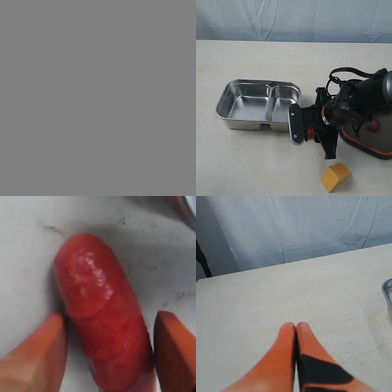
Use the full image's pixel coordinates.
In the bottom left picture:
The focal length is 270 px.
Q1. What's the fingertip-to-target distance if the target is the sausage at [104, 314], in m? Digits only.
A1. 0.025

